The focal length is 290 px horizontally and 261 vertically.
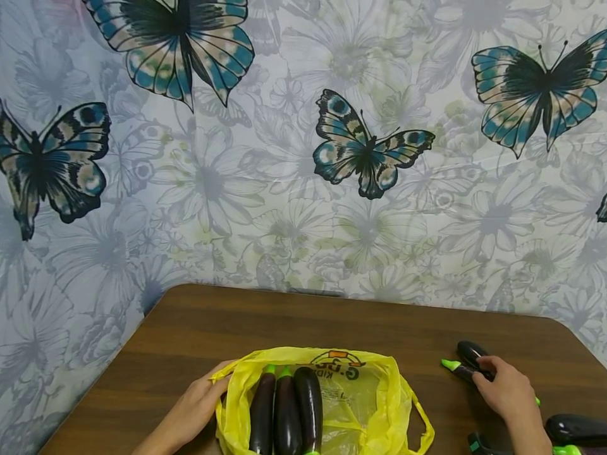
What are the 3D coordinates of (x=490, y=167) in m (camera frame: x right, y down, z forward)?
(0.356, -0.126, 0.522)

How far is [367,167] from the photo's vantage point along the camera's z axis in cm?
56.0

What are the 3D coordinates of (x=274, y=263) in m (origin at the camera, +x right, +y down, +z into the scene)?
(-0.066, 0.094, 0.703)

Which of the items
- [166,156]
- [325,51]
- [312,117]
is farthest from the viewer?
[166,156]

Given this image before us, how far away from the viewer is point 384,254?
2.215 feet

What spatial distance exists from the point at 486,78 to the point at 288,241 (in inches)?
19.67

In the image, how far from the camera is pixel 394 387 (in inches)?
18.48

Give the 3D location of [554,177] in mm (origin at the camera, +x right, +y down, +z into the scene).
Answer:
(507, -113, 541)

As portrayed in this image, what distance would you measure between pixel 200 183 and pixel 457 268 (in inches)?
23.54

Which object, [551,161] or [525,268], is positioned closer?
[551,161]

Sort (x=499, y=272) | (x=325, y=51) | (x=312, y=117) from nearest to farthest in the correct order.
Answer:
1. (x=325, y=51)
2. (x=312, y=117)
3. (x=499, y=272)

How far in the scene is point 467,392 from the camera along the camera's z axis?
510mm

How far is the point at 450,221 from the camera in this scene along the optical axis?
0.598 meters

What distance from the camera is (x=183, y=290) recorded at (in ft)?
2.460

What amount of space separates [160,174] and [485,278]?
0.768 metres

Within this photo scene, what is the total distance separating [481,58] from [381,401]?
2.128ft

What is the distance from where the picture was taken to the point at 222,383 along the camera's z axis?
0.441 meters

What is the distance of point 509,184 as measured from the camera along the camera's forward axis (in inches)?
21.23

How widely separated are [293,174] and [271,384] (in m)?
0.416

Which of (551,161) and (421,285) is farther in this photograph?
(421,285)

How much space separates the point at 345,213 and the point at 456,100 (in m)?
0.309

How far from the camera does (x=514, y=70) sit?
44.4 cm
